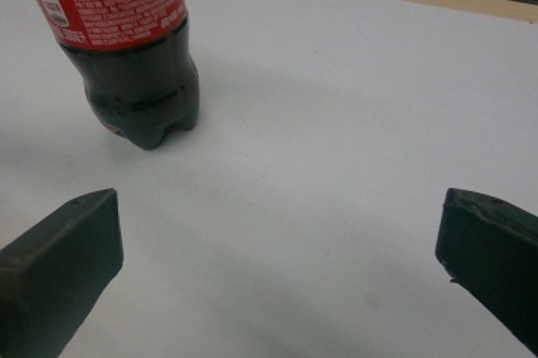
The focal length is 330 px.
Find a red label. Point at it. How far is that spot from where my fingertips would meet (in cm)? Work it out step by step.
Where the fingertips would meet: pixel (273, 197), depth ~ 11.2 cm
Red label: pixel (93, 24), depth ~ 12.7 cm
Ahead = object depth - fingertip depth = 12.7 - 11.2 = 1.5 cm
Right of the fingertips ~ -6.9 cm
Down from the fingertips ~ -6.7 cm
Total distance = sqrt(ahead**2 + right**2 + down**2) = sqrt(1.5**2 + (-6.9)**2 + (-6.7)**2) = 9.7 cm
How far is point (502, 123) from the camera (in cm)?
19.1
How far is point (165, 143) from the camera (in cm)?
19.2
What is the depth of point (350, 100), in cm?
20.8
